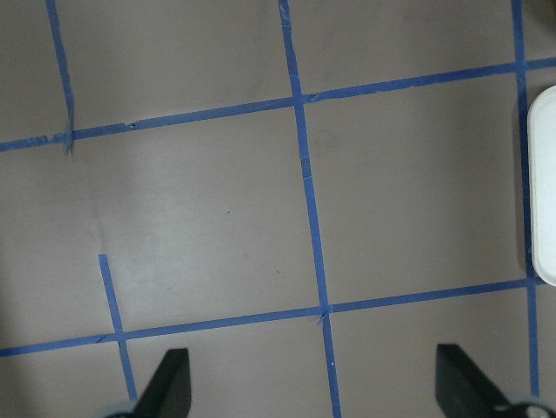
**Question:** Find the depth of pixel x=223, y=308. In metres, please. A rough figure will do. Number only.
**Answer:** 0.48

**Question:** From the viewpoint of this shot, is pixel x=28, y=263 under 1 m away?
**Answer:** Yes

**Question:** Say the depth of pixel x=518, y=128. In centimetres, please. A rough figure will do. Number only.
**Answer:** 44

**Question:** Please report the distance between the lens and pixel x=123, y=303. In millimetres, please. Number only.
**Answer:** 479

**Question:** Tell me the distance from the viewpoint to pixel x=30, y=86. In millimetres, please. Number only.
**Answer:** 440

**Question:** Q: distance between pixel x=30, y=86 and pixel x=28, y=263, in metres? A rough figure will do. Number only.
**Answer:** 0.20

